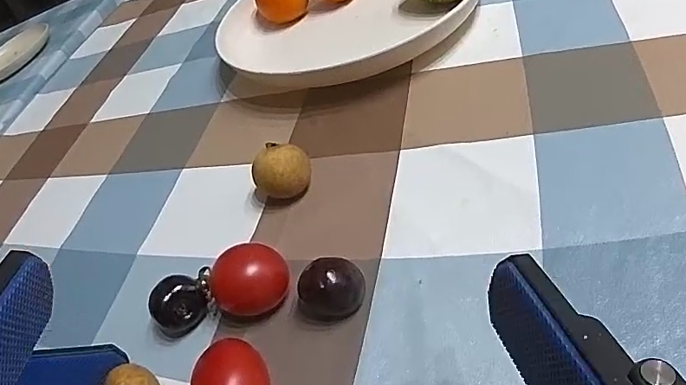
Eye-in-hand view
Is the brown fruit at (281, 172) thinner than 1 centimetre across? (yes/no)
No
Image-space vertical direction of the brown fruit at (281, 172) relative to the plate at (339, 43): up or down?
down
